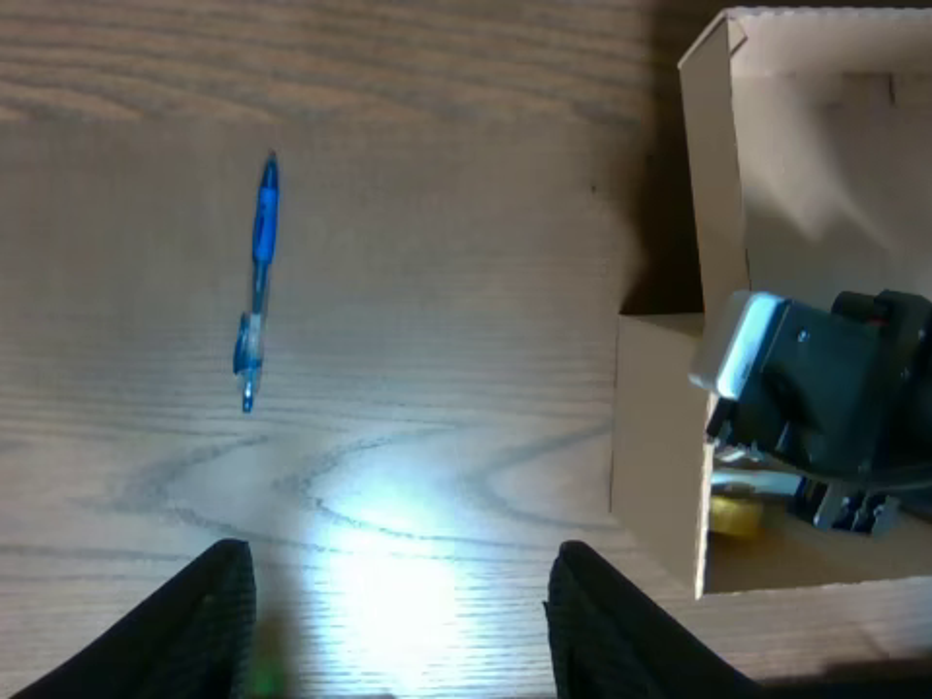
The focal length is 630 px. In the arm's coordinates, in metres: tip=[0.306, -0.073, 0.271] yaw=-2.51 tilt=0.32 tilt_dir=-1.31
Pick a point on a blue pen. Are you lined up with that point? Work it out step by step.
Blue pen: at (247, 352)
Spot straight below the gripper: (336, 332)
Error right in the picture ≈ -0.050 m
Error up in the picture ≈ -0.011 m
Picture right, in the arm's axes = (cos(yaw), sin(yaw)) = (cos(-2.51), sin(-2.51)) = (-0.807, -0.590)
Picture up, in the arm's axes = (-sin(yaw), cos(yaw)) = (0.590, -0.807)
Move = error right × picture right + error up × picture up = -0.050 × (-0.807, -0.590) + (-0.011) × (0.590, -0.807) = (0.034, 0.038) m
Target = tip + move = (0.306, -0.073) + (0.034, 0.038) = (0.340, -0.035) m
Length of the move = √(0.034² + 0.038²) = 0.051 m
Lined up (within 0.02 m)? 0.051 ≥ 0.02, so no
